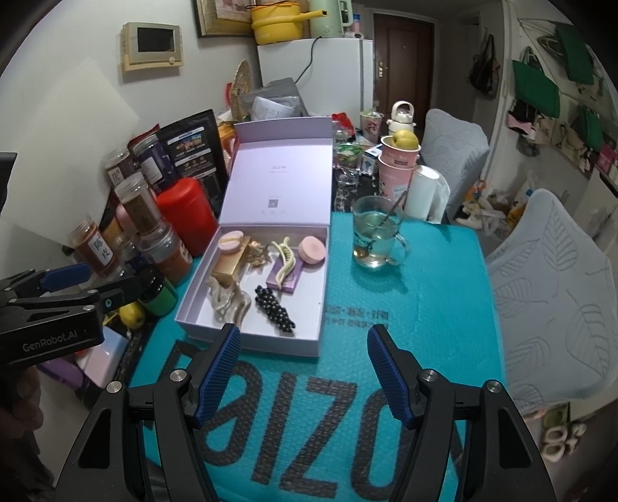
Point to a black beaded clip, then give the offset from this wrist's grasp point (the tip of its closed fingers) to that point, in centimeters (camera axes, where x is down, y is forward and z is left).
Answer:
(274, 309), offset (3.3, 22.8, 4.6)

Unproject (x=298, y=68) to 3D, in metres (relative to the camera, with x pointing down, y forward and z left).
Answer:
(-0.844, 0.773, 0.026)

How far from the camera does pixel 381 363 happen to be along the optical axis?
9.0 centimetres

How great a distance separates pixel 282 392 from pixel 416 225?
0.425 m

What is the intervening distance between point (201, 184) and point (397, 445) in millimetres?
607

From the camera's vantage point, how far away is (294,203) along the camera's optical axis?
44.3 cm

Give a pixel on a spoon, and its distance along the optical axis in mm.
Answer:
(396,204), 377 mm

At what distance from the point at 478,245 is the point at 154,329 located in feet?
2.270

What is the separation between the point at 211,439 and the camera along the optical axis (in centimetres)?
24.6

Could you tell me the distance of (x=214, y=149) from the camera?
18.03 inches

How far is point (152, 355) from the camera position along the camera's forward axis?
1.102 feet

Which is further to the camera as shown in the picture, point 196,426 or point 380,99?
point 380,99

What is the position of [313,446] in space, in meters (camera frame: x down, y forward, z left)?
(0.236, 0.241, -0.012)

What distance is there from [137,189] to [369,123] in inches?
30.93

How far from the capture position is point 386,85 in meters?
2.755

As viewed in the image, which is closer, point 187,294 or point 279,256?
point 187,294

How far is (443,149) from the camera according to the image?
652mm

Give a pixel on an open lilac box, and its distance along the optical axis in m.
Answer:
(189, 305), 0.357 m

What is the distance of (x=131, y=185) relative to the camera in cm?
29.8

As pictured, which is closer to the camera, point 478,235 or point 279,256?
point 279,256
